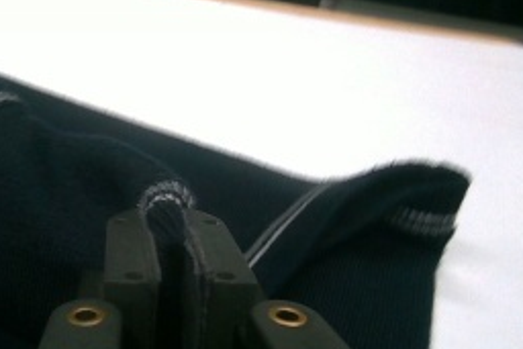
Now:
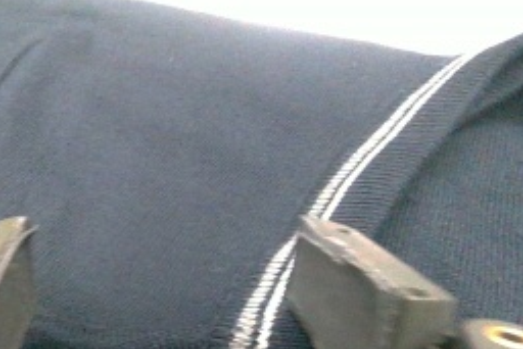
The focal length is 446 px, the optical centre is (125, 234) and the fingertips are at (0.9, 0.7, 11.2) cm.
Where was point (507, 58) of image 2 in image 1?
[348, 195]
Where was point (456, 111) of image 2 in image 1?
[315, 231]
